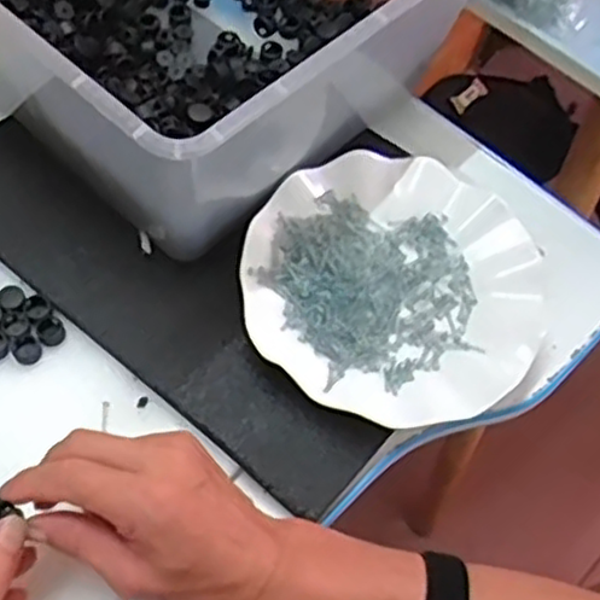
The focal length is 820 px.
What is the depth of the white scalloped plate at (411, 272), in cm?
50.6
